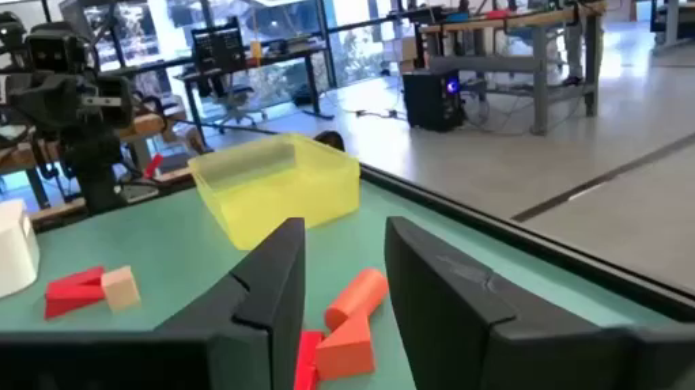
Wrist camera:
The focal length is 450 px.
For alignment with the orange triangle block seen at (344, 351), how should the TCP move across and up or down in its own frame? It's 0.5 in right and 7.0 in down in the gripper's frame.
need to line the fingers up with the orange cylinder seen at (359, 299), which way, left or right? Looks like right.
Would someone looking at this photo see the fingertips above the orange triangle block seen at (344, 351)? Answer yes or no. Yes.
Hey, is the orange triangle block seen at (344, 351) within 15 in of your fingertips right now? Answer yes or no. Yes
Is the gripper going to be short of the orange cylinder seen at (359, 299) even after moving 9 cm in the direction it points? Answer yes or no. Yes
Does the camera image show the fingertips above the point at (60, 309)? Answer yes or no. Yes.
